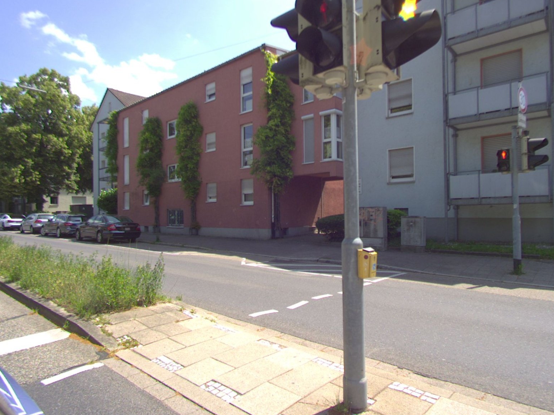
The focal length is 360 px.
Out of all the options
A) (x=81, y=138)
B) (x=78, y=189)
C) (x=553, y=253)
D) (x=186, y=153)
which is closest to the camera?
(x=553, y=253)

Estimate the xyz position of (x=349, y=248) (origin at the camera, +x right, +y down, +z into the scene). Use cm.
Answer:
(276, 152, 1345)

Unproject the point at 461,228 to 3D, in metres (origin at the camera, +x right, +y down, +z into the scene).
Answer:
(6.91, 0.77, 13.14)

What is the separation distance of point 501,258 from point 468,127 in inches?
199

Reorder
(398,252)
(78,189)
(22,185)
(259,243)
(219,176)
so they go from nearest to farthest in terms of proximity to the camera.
(398,252), (259,243), (219,176), (22,185), (78,189)

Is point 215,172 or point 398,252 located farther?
point 215,172

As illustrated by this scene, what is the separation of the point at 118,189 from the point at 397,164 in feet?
71.7

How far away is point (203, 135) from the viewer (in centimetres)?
2070

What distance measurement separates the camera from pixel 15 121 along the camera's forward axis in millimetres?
37075

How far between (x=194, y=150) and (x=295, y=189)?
22.2 feet

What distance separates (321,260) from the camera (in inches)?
449

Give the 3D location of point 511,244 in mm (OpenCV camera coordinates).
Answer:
(7906, 1205, 11767)

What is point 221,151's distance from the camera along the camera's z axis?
19.5 meters

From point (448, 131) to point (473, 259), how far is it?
5432mm

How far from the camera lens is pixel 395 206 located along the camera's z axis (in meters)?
14.9

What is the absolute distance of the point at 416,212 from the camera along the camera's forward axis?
14261 millimetres

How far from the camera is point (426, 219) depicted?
1173 cm

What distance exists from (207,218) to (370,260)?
38.3 ft

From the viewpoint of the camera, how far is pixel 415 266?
31.9ft

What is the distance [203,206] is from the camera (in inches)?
811

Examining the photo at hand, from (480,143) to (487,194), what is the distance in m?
2.30

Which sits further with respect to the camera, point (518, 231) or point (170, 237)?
point (170, 237)

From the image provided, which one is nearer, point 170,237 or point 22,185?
point 170,237
